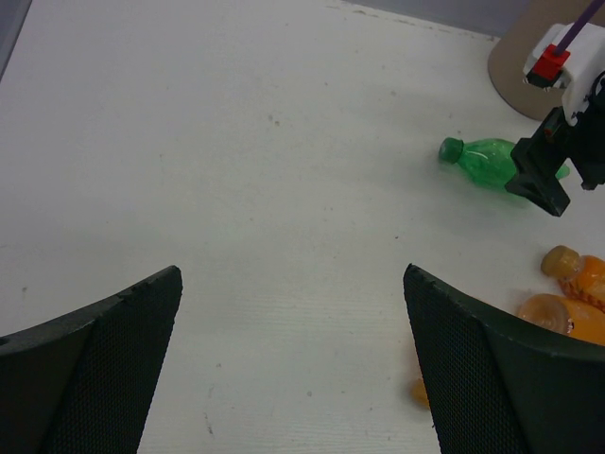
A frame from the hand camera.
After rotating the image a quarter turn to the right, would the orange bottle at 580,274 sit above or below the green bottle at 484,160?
below

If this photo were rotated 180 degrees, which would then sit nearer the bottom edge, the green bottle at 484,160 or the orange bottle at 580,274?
the green bottle

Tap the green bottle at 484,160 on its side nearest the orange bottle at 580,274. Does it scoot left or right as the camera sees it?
left

